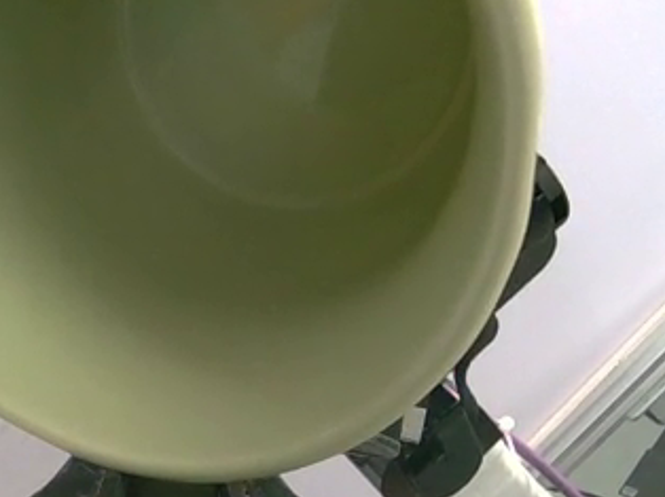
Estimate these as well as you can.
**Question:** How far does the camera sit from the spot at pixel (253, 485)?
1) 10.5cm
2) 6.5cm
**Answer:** 1) 10.5cm

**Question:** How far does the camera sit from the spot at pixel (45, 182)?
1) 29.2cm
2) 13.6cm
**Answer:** 2) 13.6cm

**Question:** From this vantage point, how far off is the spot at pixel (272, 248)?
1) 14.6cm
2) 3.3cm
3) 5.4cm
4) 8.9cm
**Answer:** 1) 14.6cm

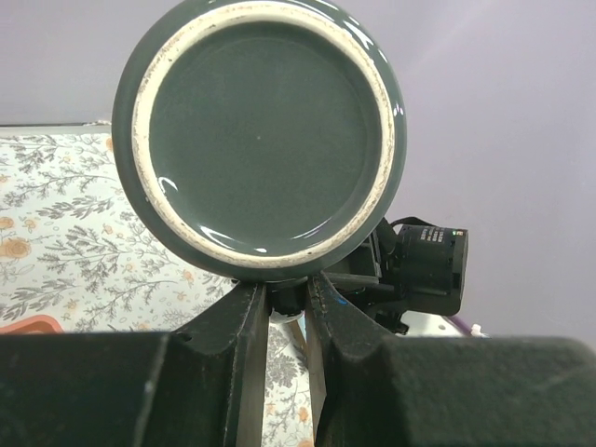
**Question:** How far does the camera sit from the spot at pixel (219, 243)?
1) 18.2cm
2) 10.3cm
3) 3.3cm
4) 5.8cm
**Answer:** 2) 10.3cm

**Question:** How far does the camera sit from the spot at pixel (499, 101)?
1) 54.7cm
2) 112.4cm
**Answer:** 1) 54.7cm

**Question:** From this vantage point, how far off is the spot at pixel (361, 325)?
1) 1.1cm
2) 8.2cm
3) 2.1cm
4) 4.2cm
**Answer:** 2) 8.2cm

